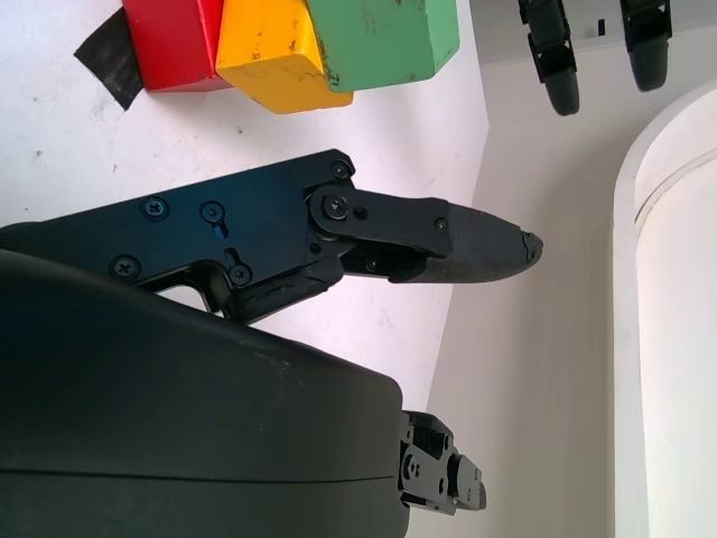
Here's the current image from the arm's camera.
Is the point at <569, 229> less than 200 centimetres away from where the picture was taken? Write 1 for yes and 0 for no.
1
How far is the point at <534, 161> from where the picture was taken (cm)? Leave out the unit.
114.0
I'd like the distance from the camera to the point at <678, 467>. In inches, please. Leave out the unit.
27.1
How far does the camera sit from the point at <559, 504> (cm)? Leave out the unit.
68.4
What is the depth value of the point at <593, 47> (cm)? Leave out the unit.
134.2
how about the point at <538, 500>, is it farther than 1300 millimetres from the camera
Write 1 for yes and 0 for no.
0
